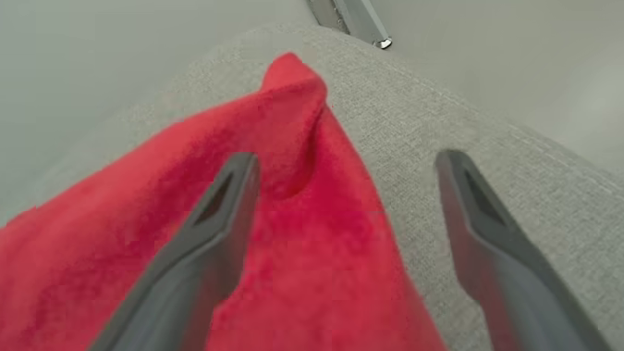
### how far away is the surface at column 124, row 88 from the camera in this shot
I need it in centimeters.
Roughly 56 centimetres

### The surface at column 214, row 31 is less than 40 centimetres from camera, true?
No

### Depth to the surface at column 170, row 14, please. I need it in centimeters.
Roughly 53 centimetres

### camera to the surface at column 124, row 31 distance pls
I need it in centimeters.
Roughly 52 centimetres

